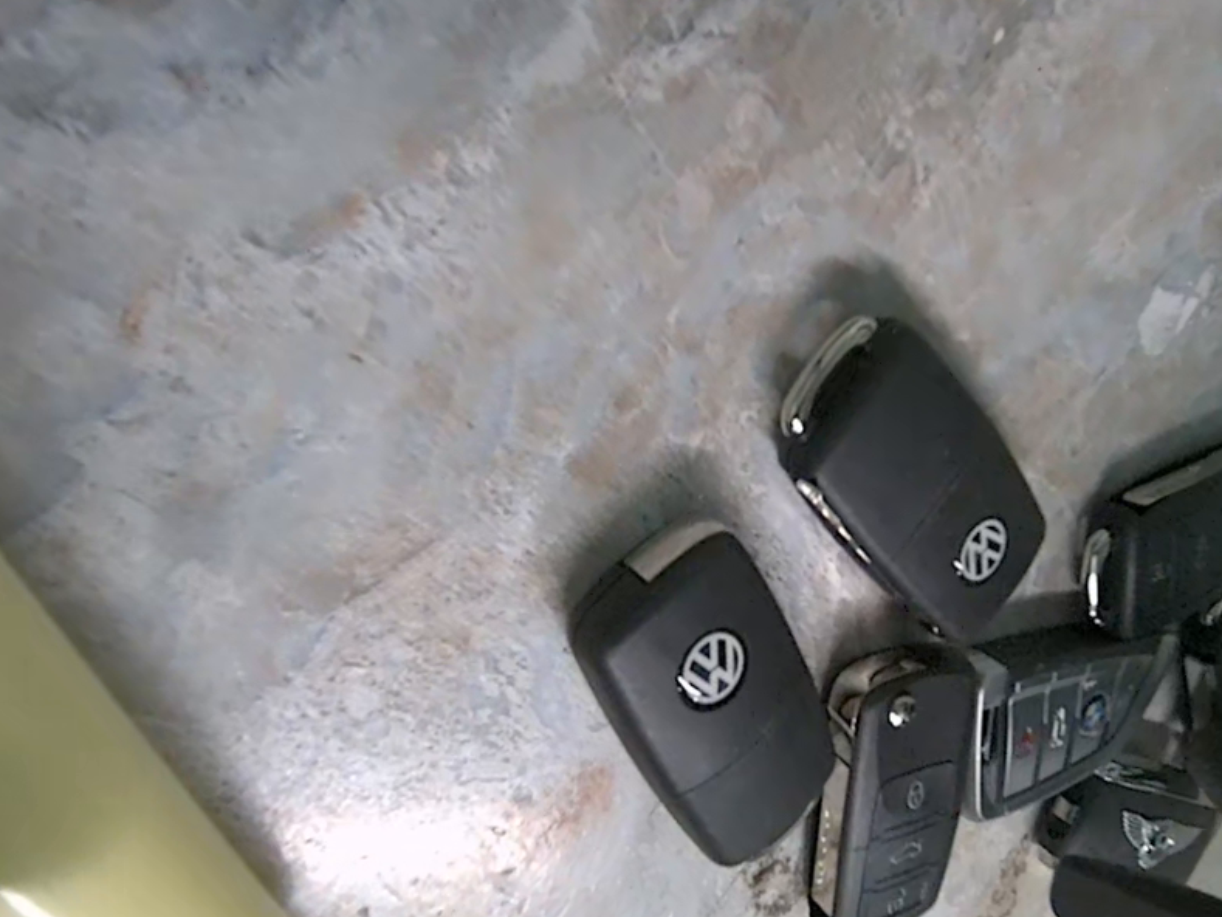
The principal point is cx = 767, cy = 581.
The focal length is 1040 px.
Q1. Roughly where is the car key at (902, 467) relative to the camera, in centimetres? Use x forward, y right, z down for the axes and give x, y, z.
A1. (18.2, 2.6, -2.3)

